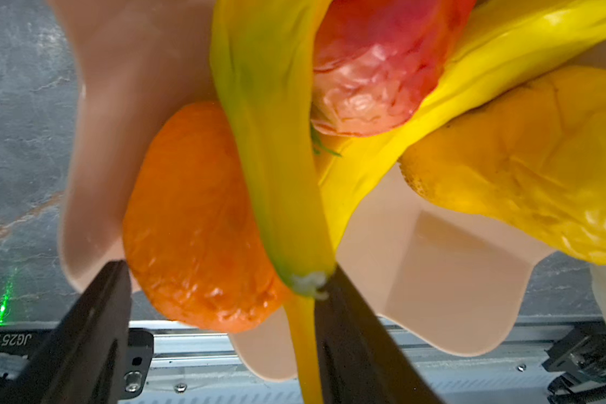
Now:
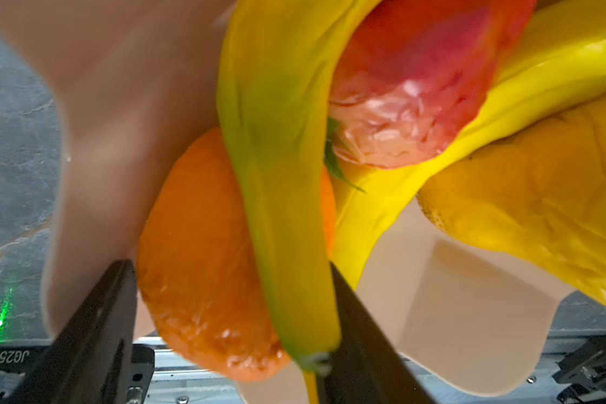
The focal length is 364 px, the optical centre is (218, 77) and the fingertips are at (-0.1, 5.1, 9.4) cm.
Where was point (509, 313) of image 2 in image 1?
[489, 279]
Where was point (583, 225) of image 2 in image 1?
[543, 176]
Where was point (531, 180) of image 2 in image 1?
[500, 141]
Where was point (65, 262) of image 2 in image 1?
[74, 223]
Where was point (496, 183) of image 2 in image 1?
[470, 146]
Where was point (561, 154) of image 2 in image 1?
[526, 116]
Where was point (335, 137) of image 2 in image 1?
[314, 106]
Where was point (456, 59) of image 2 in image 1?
[417, 26]
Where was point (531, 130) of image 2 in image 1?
[501, 98]
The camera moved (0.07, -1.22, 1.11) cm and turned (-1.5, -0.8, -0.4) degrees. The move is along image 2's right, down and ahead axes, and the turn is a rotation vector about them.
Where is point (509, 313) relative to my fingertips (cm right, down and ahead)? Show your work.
Same point in image 1: (489, 279)
Lens distortion: small
Corrected for the turn = (489, 279) rotated by (1.5, 0.8, 0.4) degrees = (492, 271)
Disparity in y = 271 - 313 = -42 px
Pixels from centre = 271 - 77 = 194 px
Depth = (focal length · move down - pixels from centre · move ahead) / disparity = (364 · (-1.22) - 194 · 1.11) / (-42) = (-444.08 - 215.34) / (-42) = -659.42 / (-42) = 15.7 cm
Right of the camera ≈ 12.6 cm
Down from the camera ≈ 9.6 cm
From the fingertips = (right, down, depth) - fingertips = (12.6, 9.6, 15.7) - (-0.1, 5.1, 9.4) = (12.7, 4.5, 6.3) cm
Is that point where the fingertips would close? no
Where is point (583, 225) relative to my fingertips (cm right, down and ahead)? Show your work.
Same point in image 1: (543, 176)
Lens distortion: small
Corrected for the turn = (543, 176) rotated by (1.5, 0.8, 0.4) degrees = (549, 169)
Disparity in y = 169 - 225 = -56 px
Pixels from centre = 169 - 77 = 92 px
Depth = (focal length · move down - pixels from centre · move ahead) / disparity = (364 · (-1.22) - 92 · 1.11) / (-56) = (-444.08 - 102.12) / (-56) = -546.2 / (-56) = 9.8 cm
Right of the camera ≈ 9.9 cm
Down from the camera ≈ 3.7 cm
From the fingertips = (right, down, depth) - fingertips = (9.9, 3.7, 9.8) - (-0.1, 5.1, 9.4) = (10.0, -1.4, 0.4) cm
Is that point where the fingertips would close? no
